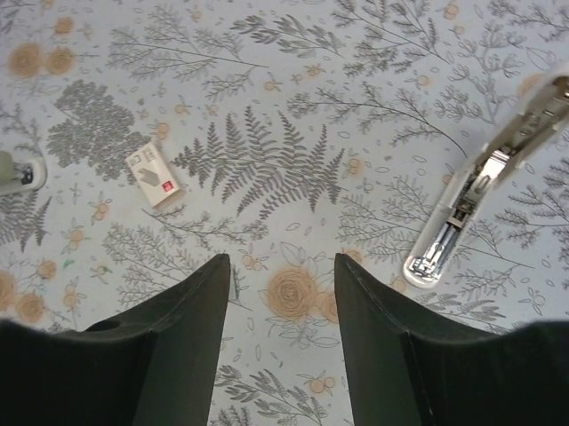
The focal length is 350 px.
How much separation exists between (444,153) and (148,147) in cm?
25.8

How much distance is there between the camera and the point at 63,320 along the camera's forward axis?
1.064ft

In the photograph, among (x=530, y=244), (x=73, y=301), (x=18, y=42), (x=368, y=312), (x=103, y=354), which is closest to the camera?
(x=103, y=354)

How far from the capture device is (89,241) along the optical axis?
12.95 inches

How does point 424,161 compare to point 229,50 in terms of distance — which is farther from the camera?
point 229,50

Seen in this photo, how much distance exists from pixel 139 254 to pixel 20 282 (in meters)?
0.127

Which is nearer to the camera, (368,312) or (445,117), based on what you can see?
(368,312)

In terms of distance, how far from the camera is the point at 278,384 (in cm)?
29.0

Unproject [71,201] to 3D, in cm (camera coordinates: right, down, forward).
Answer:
(-20.7, -1.5, 33.6)

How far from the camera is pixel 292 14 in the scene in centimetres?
32.4

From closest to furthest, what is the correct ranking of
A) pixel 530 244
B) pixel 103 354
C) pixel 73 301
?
1. pixel 103 354
2. pixel 530 244
3. pixel 73 301

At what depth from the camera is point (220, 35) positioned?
1.090ft

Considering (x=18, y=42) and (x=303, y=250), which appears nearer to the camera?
(x=303, y=250)

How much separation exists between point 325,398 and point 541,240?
0.214 m

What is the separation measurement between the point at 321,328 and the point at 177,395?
226mm

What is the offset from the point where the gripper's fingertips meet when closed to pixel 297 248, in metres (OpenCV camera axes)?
(0.012, 0.008, 0.151)

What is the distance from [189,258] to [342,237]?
137 millimetres

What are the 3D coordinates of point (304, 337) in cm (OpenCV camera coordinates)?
(1.6, 10.1, 29.1)

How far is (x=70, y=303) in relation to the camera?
1.067 ft

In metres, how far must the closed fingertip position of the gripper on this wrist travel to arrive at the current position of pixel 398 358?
0.088

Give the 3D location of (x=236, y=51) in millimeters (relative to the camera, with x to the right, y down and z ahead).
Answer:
(-46, -156, 328)

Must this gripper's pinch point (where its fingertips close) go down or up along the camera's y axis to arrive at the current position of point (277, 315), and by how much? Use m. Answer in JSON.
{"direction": "down", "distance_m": 0.065}

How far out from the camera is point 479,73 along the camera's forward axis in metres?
0.294

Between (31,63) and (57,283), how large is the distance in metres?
0.231

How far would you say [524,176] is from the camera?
28.0cm

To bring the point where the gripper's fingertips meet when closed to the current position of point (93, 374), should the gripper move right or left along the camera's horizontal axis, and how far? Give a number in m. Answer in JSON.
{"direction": "left", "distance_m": 0.026}

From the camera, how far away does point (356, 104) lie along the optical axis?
306 millimetres
